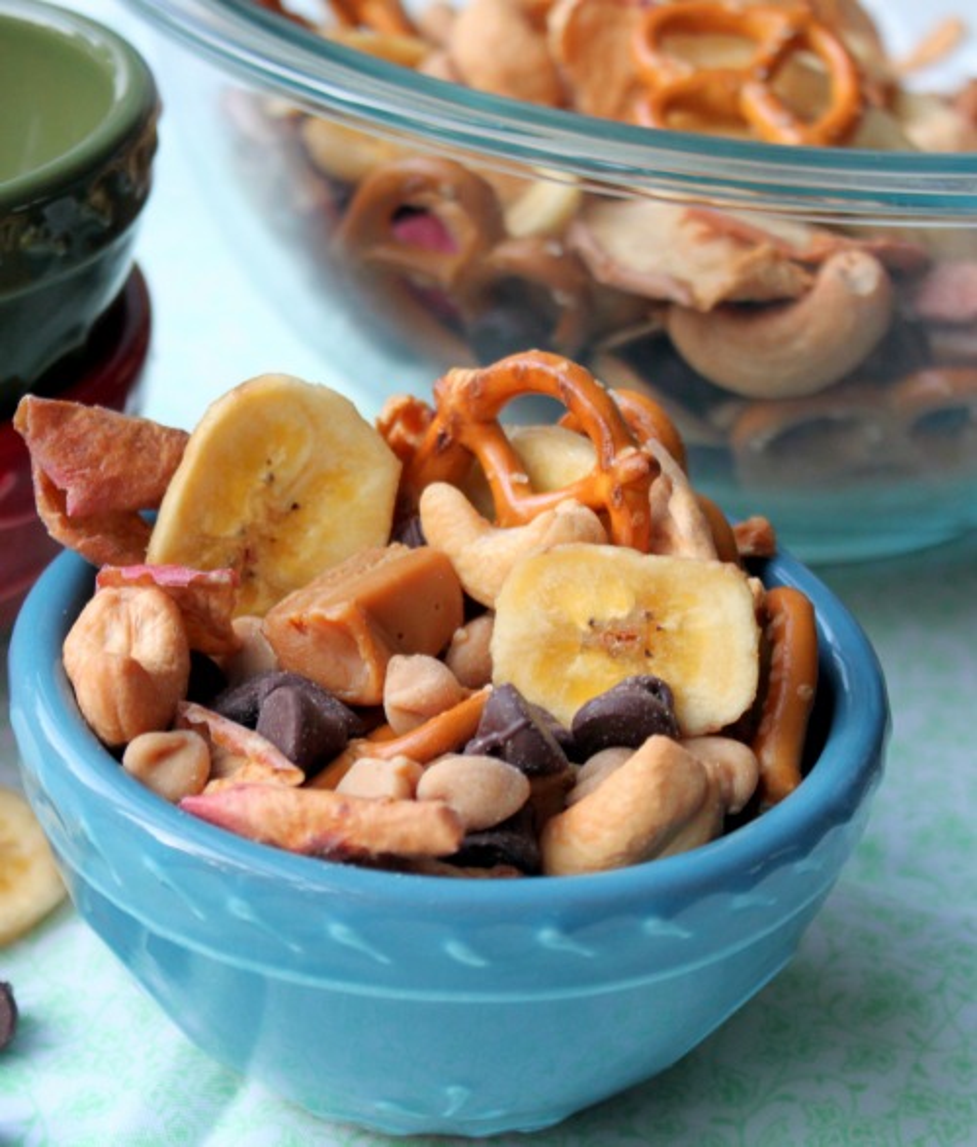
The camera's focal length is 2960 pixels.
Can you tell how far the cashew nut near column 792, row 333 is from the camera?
40.3 cm.

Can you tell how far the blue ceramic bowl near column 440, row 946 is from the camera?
29.2 cm.

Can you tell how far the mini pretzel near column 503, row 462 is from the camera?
34.3 cm.

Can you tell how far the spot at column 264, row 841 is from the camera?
29.7 cm.

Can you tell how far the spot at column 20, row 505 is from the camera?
37.8 cm.

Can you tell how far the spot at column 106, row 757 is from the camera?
30.7 cm.

